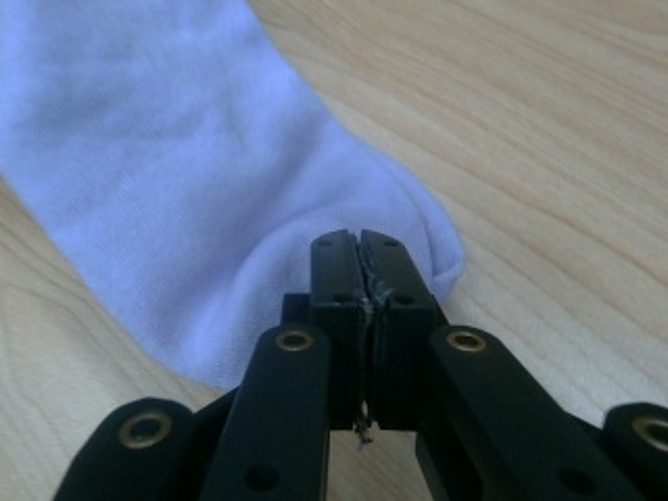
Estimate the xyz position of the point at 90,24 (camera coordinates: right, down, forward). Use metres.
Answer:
(-0.067, -0.062, 0.120)

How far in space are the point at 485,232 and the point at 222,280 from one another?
7.9cm

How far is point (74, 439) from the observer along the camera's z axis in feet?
0.364

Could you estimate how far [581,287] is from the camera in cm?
13.0

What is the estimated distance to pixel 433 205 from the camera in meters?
0.128

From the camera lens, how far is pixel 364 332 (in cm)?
7.7

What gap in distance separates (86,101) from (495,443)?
0.119m

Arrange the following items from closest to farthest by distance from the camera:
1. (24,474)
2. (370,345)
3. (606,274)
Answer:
(370,345) → (24,474) → (606,274)

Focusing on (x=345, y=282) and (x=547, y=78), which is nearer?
(x=345, y=282)

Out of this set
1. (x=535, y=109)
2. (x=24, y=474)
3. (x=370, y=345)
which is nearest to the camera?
(x=370, y=345)

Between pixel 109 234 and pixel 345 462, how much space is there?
0.076 meters

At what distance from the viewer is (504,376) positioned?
0.210ft

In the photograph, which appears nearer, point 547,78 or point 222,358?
point 222,358

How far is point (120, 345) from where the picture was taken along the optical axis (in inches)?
4.75

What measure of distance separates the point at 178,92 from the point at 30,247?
0.066 meters

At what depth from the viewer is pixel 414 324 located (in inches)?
2.96

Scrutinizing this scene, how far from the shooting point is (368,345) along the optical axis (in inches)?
3.11

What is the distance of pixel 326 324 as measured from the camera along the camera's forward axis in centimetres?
7.6

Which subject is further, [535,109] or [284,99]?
[535,109]

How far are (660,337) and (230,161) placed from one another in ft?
0.399

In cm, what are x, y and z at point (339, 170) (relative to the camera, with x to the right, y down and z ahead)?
(0.1, -2.2, 12.2)

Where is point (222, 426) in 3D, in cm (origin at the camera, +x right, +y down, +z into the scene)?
(-1.6, 2.6, 6.5)

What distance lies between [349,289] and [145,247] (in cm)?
4.7
